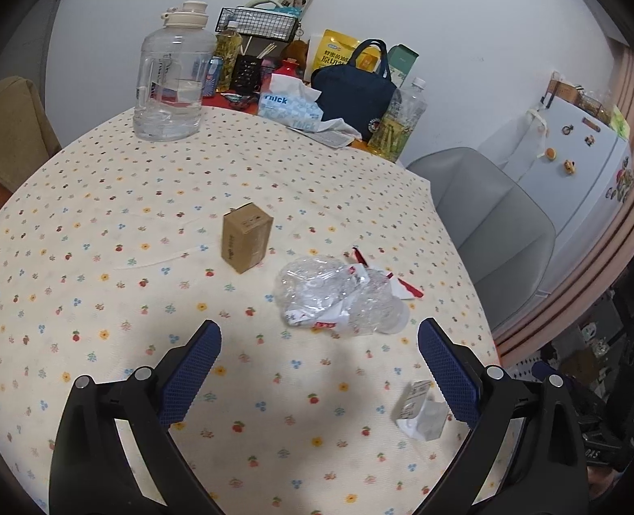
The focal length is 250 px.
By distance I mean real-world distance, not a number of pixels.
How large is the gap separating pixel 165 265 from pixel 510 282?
64.0 cm

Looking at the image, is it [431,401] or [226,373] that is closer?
[226,373]

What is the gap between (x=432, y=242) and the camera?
14.32 inches

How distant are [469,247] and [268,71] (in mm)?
810

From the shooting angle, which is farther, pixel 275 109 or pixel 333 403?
pixel 275 109

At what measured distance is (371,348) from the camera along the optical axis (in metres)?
0.197

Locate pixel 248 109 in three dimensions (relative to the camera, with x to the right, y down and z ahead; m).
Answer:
(-0.163, -0.349, 0.501)

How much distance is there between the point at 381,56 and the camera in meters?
0.540

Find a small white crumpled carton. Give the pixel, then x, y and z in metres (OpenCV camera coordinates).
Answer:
(420, 410), at (0.083, 0.125, 0.163)

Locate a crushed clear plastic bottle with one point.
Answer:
(339, 300)

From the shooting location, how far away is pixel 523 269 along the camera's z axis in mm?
435

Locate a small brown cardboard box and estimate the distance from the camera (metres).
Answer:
[245,243], 0.180 metres

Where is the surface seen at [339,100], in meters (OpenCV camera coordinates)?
(0.056, -0.393, 0.537)

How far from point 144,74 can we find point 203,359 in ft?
1.254

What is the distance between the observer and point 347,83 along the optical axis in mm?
508

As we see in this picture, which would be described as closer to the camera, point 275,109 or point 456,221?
point 275,109

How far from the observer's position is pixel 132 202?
0.666 feet

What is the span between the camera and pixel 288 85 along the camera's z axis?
44.2 centimetres

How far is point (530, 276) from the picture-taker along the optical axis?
41.1cm

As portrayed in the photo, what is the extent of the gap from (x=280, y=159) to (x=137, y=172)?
0.215 metres
